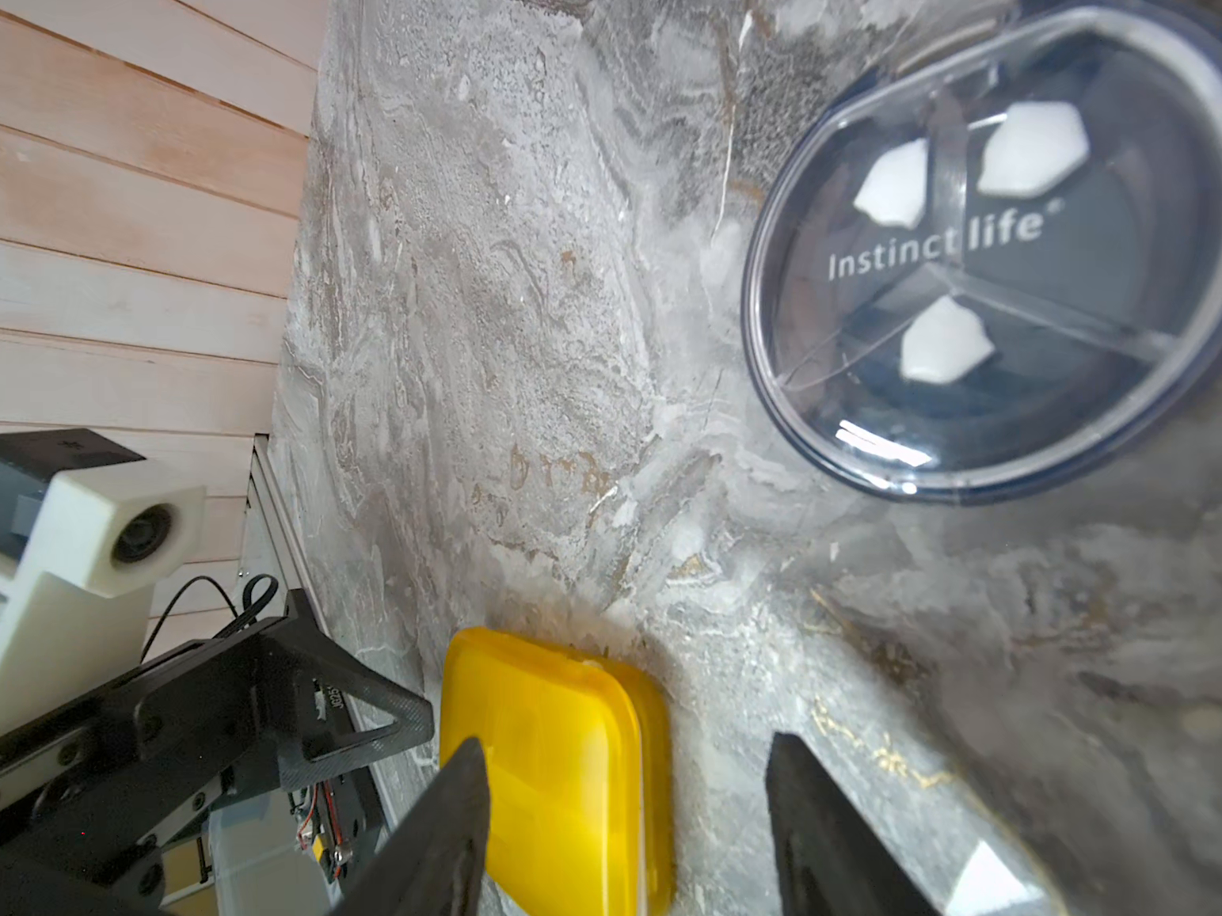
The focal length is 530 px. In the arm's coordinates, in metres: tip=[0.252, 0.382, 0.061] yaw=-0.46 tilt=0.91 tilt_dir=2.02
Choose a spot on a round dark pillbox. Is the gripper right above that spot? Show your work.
Round dark pillbox: at (1006, 252)
Where the gripper would land: (776, 698)
Offset right in the image ~ 0.051 m
Offset up in the image ~ 0.081 m
Image right, in the arm's axes = (cos(yaw), sin(yaw)) = (cos(-0.46), sin(-0.46)) = (0.896, -0.444)
Image up, in the arm's axes = (-sin(yaw), cos(yaw)) = (0.444, 0.896)
Move = offset right * image right + offset up * image up = 0.051 * (0.896, -0.444) + 0.081 * (0.444, 0.896) = (0.082, 0.050) m
Target = tip + move = (0.252, 0.382) + (0.082, 0.050) = (0.334, 0.432) m
Distance to move = sqrt(0.082**2 + 0.050**2) = 0.096 m
Lined up (within 0.02 m)? 0.096 >= 0.02, so no
